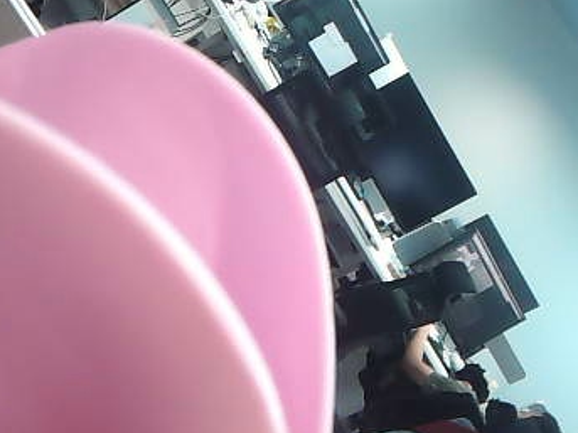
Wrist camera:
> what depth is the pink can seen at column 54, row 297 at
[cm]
I'd say 6.8 centimetres.
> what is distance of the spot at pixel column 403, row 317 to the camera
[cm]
That's 337.1 centimetres.
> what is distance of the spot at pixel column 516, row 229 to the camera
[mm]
4461 millimetres.
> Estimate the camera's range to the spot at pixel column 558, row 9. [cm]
It's roughly 454.2 centimetres from the lens.
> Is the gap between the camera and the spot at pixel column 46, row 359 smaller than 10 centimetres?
yes
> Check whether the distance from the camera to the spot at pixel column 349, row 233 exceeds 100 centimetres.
yes
